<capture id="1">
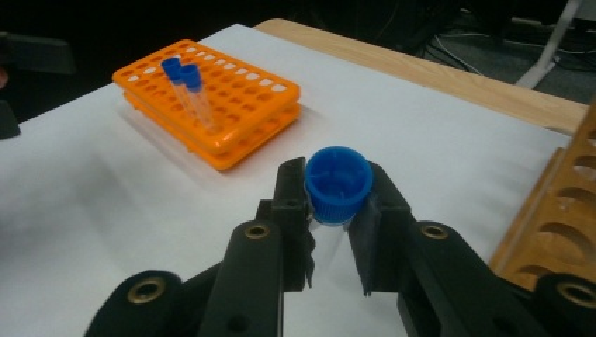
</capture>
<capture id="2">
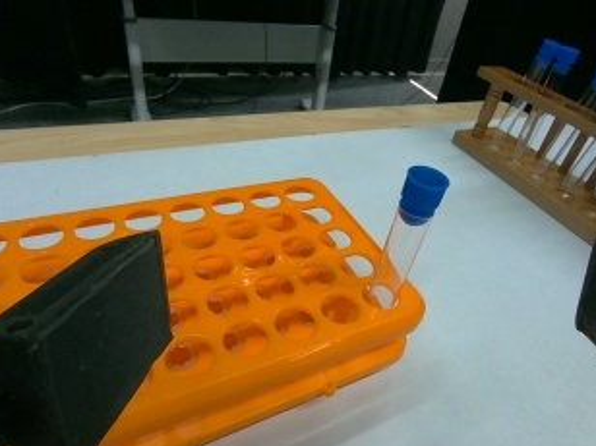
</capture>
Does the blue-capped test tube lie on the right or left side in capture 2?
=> right
